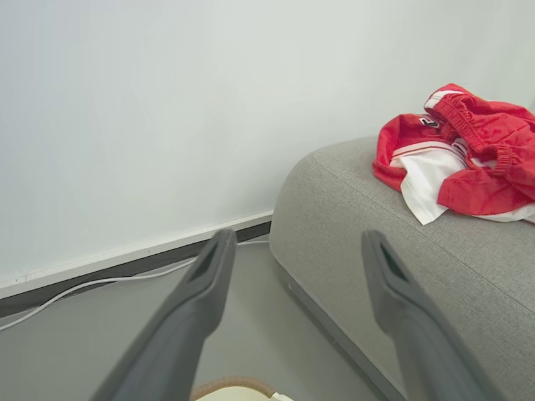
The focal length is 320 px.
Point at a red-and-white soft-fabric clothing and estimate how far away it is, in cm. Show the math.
Pixel: (466, 156)
Edge pixels: (469, 93), (469, 215)
Span in pixels = 215 - 93 = 122 px
Real span ≈ 15.4 cm
Depth = focal length × real span / span in pixels = 320 × 15.4 / 122 = 40.4 cm
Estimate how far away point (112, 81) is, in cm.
41.3
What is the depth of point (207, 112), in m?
0.526
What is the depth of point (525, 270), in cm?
33.3
